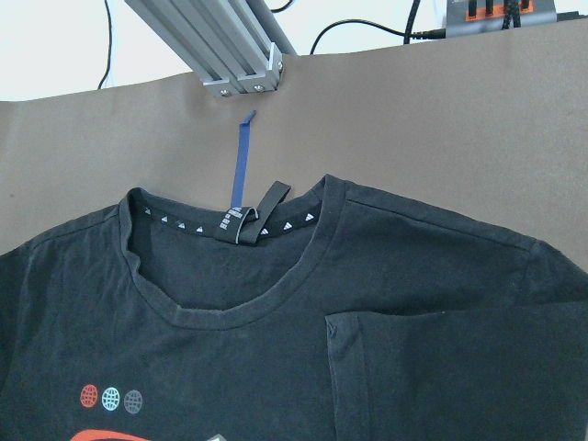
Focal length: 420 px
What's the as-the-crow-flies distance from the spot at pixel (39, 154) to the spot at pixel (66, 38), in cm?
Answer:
Estimated: 30.7 centimeters.
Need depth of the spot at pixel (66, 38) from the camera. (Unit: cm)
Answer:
About 66.3 centimeters from the camera.
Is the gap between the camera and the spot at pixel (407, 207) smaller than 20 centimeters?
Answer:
no
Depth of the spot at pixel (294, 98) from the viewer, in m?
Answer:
The depth is 0.361 meters.
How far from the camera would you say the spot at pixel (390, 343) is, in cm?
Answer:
Close to 27.9 centimeters.
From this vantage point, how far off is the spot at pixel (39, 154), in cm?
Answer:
45.8 centimeters.
